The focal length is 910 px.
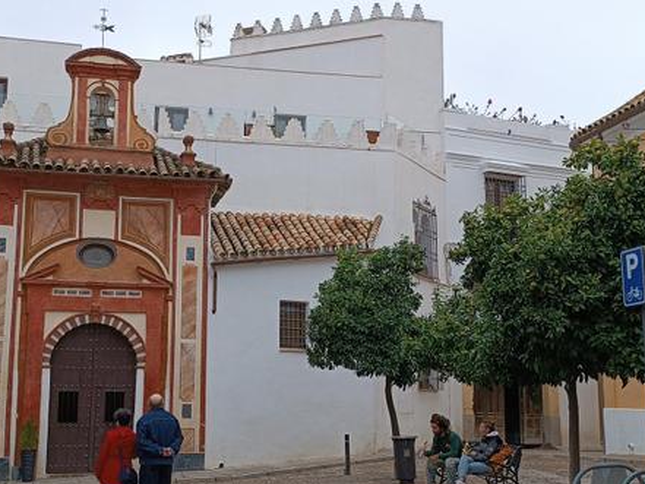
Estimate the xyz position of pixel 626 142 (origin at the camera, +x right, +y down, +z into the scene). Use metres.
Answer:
(3.28, -1.07, 10.17)

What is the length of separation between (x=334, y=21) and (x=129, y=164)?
49.3 feet

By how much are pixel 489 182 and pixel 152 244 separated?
12.8 meters

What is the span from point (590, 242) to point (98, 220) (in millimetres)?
10877

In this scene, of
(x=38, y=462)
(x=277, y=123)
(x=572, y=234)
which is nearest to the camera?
(x=572, y=234)

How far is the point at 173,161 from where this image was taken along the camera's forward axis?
18.8 meters

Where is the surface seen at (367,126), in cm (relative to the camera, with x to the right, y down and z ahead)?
(138, -358, 2850)

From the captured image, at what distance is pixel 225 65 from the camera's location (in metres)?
29.7

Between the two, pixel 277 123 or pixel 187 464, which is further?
pixel 277 123

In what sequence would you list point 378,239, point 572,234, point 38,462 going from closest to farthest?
point 572,234 → point 38,462 → point 378,239

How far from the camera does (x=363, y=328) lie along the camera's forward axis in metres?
16.1

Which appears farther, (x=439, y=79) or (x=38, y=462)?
(x=439, y=79)

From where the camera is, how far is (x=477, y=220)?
11.1 meters

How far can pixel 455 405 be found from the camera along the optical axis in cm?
2490

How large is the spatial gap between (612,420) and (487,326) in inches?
424

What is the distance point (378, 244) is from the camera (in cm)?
2304

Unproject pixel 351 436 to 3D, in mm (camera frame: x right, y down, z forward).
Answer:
(639, 4328, 20333)

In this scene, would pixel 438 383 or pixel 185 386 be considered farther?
pixel 438 383

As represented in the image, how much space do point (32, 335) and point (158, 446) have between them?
8310 millimetres

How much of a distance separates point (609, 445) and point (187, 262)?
10063 mm

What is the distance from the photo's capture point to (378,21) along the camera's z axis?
30.2 meters

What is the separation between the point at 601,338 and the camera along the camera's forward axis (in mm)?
9927

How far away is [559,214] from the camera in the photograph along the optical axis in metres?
10.5
